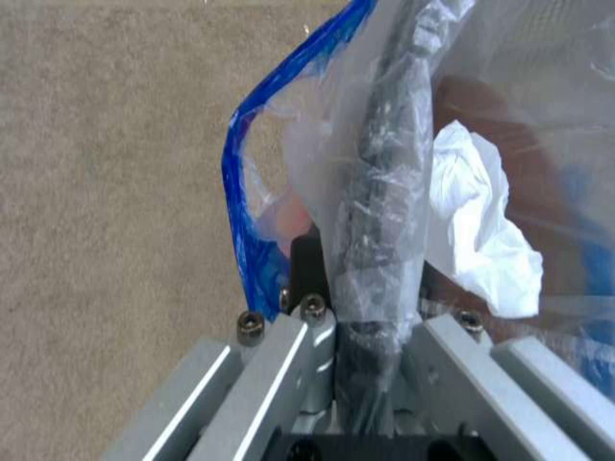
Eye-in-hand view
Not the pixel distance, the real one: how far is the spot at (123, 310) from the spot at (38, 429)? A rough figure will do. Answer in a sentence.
The actual distance between the spot at (123, 310) and the spot at (38, 429) is close to 12 cm.
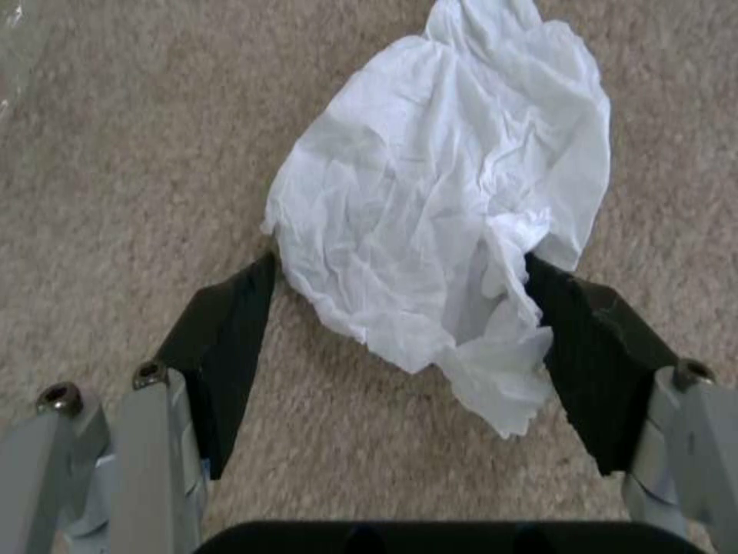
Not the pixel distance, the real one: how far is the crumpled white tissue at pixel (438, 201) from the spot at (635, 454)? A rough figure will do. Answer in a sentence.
The actual distance between the crumpled white tissue at pixel (438, 201) and the spot at (635, 454) is close to 7 cm.
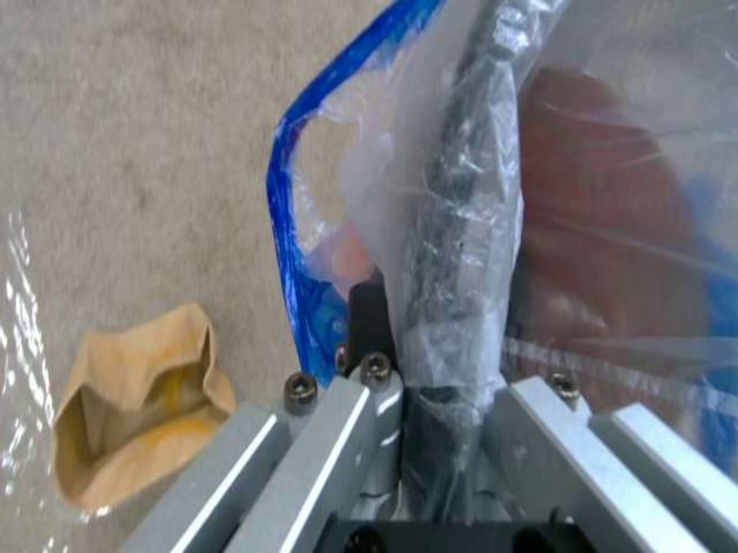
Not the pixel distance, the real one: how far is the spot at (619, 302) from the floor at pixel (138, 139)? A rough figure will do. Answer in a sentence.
The actual distance between the spot at (619, 302) and the floor at pixel (138, 139) is close to 45 cm.
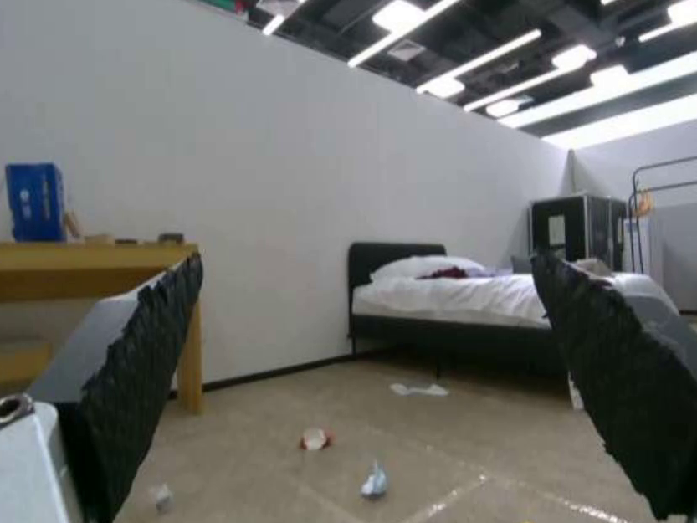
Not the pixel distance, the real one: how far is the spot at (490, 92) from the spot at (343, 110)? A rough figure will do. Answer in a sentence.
The actual distance between the spot at (490, 92) and the spot at (343, 110) is close to 522 cm.
